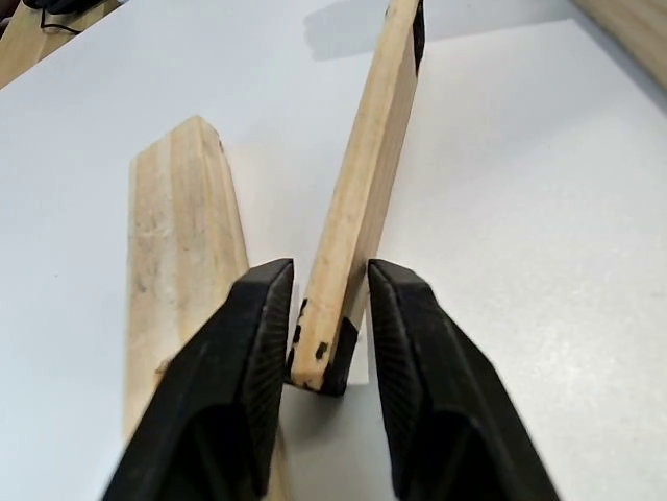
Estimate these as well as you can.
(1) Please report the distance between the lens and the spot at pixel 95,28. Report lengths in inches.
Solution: It's about 10.6 in away.
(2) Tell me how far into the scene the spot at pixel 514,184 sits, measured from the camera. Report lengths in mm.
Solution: It's about 103 mm away.
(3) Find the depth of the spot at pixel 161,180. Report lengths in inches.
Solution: I'd estimate 5.0 in.
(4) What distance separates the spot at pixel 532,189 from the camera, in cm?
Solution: I'd estimate 10.0 cm.
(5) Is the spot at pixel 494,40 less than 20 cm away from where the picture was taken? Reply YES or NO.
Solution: YES
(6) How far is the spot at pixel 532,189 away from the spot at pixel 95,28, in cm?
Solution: Around 36.2 cm, point to point.
